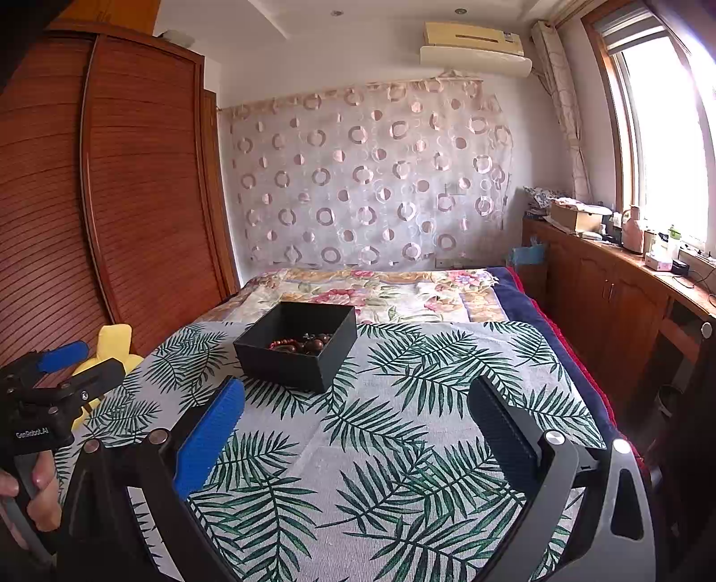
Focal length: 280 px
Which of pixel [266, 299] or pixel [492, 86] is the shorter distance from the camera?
pixel [266, 299]
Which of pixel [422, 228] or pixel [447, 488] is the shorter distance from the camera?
pixel [447, 488]
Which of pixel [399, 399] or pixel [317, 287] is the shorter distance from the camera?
pixel [399, 399]
